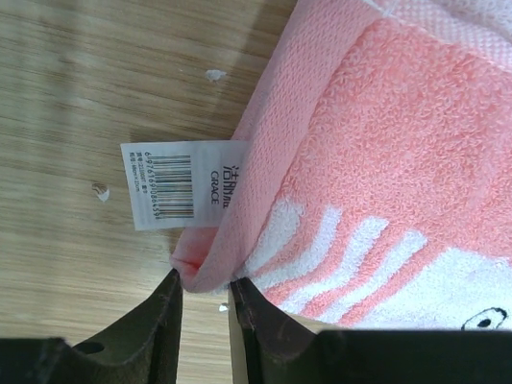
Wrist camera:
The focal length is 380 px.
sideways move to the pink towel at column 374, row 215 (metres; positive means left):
-0.06
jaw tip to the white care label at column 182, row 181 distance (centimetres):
5
